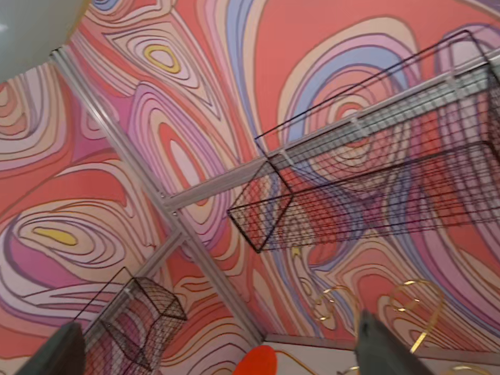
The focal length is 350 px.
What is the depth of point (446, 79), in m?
0.431
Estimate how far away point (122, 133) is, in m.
0.984
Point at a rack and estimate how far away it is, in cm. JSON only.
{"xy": [405, 154], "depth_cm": 56.1}
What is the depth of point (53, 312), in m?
0.778
